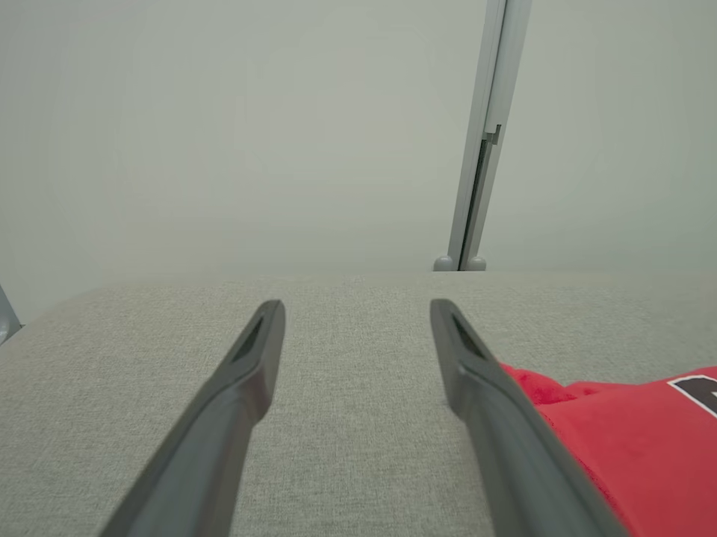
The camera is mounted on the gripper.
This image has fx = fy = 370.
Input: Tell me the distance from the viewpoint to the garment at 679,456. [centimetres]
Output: about 17.8 centimetres
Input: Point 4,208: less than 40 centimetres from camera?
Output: no
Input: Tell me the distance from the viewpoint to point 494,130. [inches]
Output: about 26.8 inches
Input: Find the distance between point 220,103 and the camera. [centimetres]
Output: about 64.2 centimetres
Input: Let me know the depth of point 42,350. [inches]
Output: about 12.4 inches
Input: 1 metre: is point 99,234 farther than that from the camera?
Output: no
